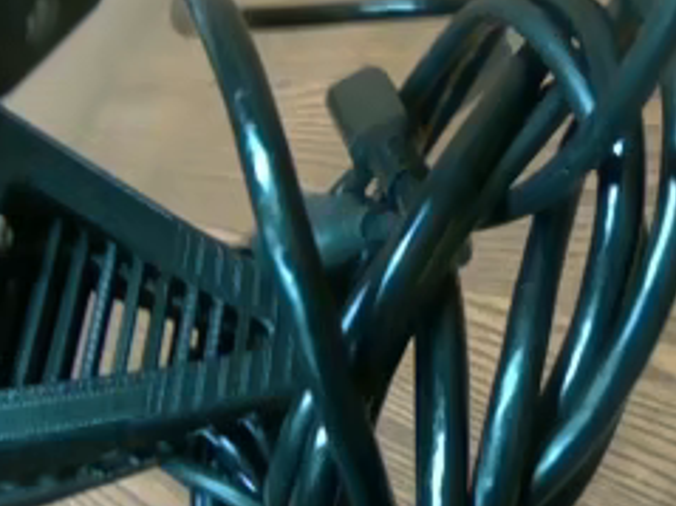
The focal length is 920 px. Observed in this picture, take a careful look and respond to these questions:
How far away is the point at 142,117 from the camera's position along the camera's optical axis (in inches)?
34.07

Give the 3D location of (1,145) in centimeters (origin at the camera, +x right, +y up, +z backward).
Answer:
(-5.4, 1.8, -16.0)

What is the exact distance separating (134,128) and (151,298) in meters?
0.724

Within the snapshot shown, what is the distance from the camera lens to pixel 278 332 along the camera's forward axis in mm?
160

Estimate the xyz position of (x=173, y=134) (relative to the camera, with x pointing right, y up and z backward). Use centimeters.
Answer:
(-13.3, 9.9, -79.7)

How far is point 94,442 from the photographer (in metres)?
0.146

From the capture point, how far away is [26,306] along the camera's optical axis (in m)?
0.162

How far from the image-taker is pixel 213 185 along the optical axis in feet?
2.298

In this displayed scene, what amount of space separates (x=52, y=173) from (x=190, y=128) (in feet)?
2.062

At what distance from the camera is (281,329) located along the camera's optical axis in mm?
160

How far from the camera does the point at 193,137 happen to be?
766mm

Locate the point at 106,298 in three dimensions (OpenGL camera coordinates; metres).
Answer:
(-0.039, -0.008, -0.164)

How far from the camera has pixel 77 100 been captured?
3.188 feet

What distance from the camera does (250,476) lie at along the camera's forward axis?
14.9 cm
